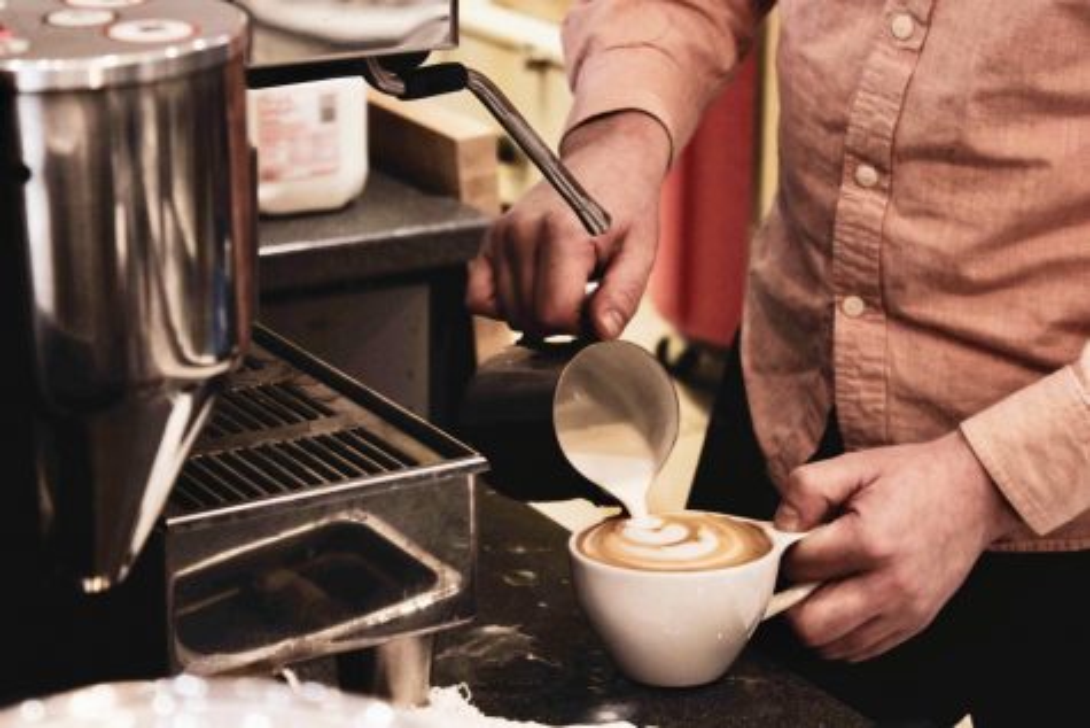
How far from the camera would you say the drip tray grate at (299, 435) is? 5.4 ft
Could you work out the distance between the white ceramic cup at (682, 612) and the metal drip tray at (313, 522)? 0.8 ft
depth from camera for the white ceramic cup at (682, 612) 5.5 ft
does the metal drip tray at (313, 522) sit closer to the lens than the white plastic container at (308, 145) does yes
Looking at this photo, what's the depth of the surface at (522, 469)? 5.9 ft
